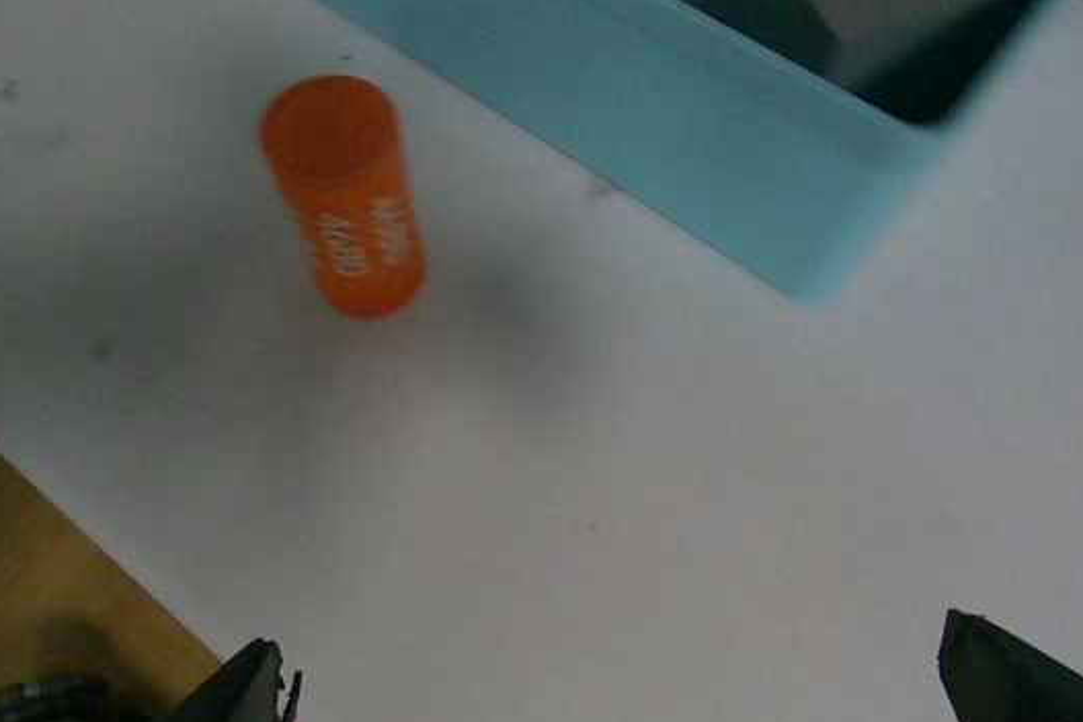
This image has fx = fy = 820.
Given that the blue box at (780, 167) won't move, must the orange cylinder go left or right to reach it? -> Right
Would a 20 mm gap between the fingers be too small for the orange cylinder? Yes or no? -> Yes
